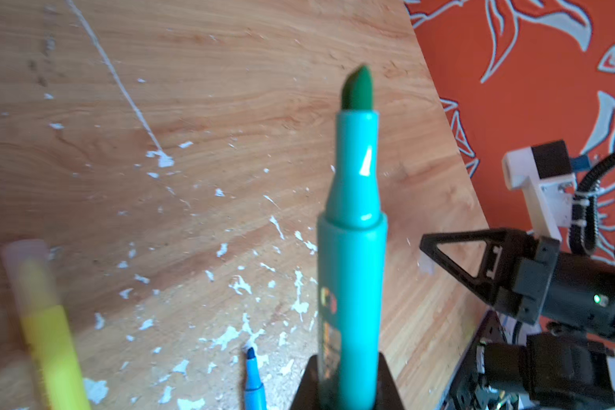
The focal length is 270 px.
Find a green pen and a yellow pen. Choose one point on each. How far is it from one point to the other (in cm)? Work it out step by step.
Green pen: pixel (351, 219), depth ≈ 5.4 cm
Yellow pen: pixel (25, 254), depth ≈ 14.3 cm
Difference across the image ≈ 17.3 cm
Depth difference = 14.3 - 5.4 = 8.9 cm
Total distance = sqrt(difference across the image^2 + depth difference^2) = sqrt(17.3^2 + 8.9^2) = 19.5 cm
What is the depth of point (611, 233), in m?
0.529
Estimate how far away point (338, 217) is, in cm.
5.5
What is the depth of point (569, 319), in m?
0.236
